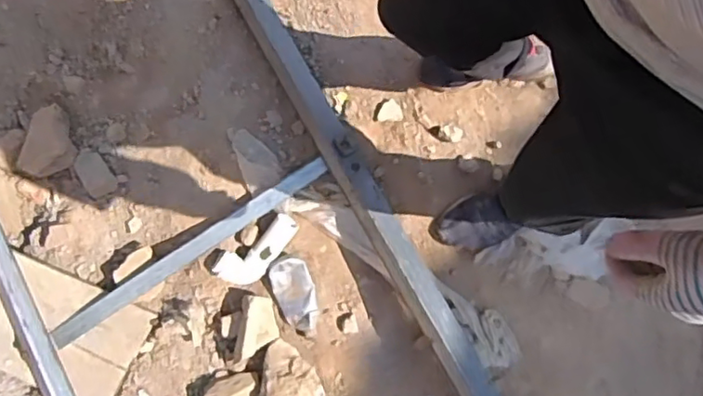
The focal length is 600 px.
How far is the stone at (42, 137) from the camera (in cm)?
132.5
